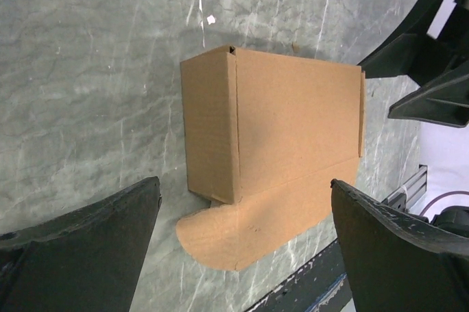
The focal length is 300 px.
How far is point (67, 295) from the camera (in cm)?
7.7
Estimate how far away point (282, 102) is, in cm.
20.6
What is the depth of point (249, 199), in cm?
19.0
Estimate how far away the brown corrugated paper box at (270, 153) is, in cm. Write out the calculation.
Physical size ≈ 13.9 cm
Edge pixels: (268, 253), (273, 54)
Size in pixels = √((273 − 268)² + (253 − 54)²) = 199 px
Distance = focal length × physical size / size in pixels = 300 × 13.9 / 199 = 21.0 cm
